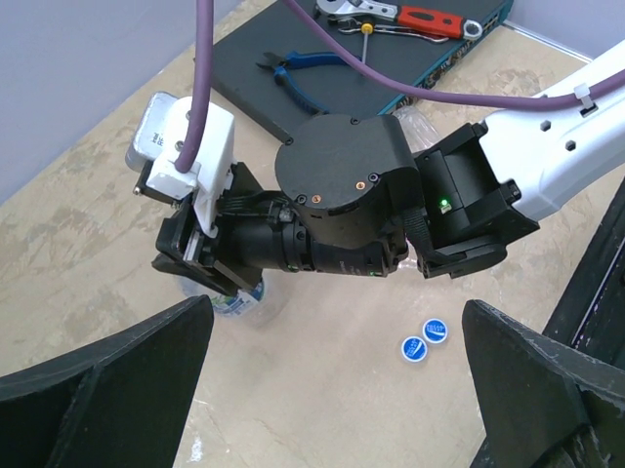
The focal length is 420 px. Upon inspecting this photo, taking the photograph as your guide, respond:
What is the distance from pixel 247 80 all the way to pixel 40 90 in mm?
275

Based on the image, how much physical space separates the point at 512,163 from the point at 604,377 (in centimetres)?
18.4

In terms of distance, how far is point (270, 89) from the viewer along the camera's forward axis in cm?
62.3

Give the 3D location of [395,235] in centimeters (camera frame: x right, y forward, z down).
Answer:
(5.3, 26.1, 0.1)

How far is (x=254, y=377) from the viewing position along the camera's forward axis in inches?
19.50

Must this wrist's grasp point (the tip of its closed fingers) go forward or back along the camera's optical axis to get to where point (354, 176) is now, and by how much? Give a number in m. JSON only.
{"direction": "forward", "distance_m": 0.055}

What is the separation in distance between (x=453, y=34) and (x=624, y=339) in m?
0.481

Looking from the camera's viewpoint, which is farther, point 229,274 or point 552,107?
point 229,274

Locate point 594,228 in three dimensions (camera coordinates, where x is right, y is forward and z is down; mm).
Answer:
(373, 518, -7)

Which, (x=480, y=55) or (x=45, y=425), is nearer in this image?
(x=45, y=425)

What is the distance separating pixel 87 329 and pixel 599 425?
0.590 meters

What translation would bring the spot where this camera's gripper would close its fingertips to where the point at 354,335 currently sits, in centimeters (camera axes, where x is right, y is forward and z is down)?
(4.3, 35.2, 9.7)

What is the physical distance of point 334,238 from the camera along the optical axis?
23.1cm

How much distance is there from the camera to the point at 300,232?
0.912ft

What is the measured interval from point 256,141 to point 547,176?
0.483 metres

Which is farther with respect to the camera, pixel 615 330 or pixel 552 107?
pixel 615 330

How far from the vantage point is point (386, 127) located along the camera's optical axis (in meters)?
0.208

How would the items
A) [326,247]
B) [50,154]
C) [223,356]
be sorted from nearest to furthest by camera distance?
1. [326,247]
2. [223,356]
3. [50,154]

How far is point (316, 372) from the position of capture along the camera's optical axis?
0.488 m

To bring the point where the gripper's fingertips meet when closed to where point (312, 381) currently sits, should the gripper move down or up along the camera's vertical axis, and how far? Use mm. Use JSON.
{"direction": "down", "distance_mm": 145}

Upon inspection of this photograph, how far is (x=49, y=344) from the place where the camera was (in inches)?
21.47

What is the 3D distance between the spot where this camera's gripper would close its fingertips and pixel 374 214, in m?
0.084

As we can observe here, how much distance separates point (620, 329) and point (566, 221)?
5.85 inches

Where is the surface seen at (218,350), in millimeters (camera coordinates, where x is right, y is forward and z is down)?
(-111, 515, 139)

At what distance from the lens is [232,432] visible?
0.473 m

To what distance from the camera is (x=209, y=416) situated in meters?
0.484

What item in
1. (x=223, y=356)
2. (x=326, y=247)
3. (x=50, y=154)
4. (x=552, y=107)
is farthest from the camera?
(x=50, y=154)
